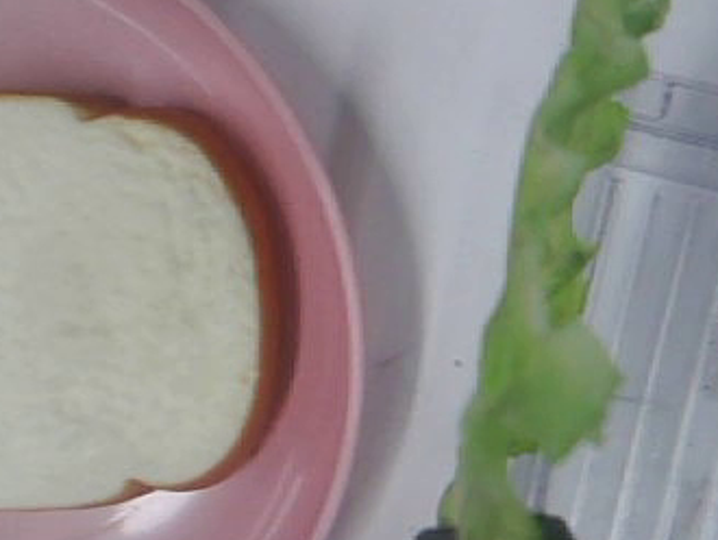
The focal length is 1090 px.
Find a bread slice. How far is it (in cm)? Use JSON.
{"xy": [25, 325], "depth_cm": 25.8}
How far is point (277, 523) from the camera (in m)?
0.27
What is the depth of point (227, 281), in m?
0.26
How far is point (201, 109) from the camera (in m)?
0.27
